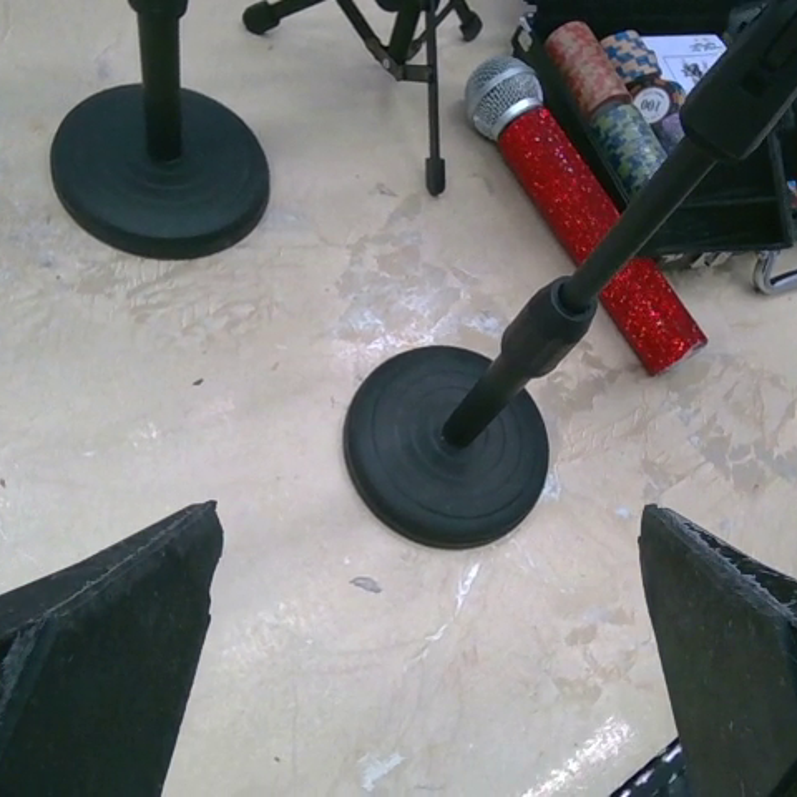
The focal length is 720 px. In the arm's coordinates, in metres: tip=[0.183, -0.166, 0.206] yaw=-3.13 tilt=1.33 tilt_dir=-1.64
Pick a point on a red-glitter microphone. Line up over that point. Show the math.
Red-glitter microphone: pixel (512, 120)
Spot straight below the gripper: (306, 653)
Gap right in the picture ≈ 0.091 m
Gap up in the picture ≈ 0.318 m
Picture right, in the arm's axes = (cos(yaw), sin(yaw)) = (cos(-3.13), sin(-3.13)) = (-1.000, -0.012)
Picture up, in the arm's axes = (-sin(yaw), cos(yaw)) = (0.012, -1.000)
Move = gap right × picture right + gap up × picture up = 0.091 × (-1.000, -0.012) + 0.318 × (0.012, -1.000) = (-0.087, -0.319) m
New position = tip + move = (0.183, -0.166) + (-0.087, -0.319) = (0.096, -0.485) m
Length of the move = √((-0.087)² + (-0.319)²) = 0.331 m
Lined up before the move (within 0.02 m)? 0.331 ≥ 0.02, so no
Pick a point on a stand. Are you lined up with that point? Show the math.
Stand: pixel (160, 173)
Spot straight below the gripper: (306, 653)
Gap right in the picture ≈ -0.101 m
Gap up in the picture ≈ 0.230 m
Picture right, in the arm's axes = (cos(yaw), sin(yaw)) = (cos(-3.13), sin(-3.13)) = (-1.000, -0.012)
Picture up, in the arm's axes = (-sin(yaw), cos(yaw)) = (0.012, -1.000)
Move = gap right × picture right + gap up × picture up = -0.101 × (-1.000, -0.012) + 0.230 × (0.012, -1.000) = (0.104, -0.229) m
New position = tip + move = (0.183, -0.166) + (0.104, -0.229) = (0.287, -0.395) m
Length of the move = √(0.104² + (-0.229)²) = 0.252 m
Lined up (within 0.02 m)? 0.252 ≥ 0.02, so no
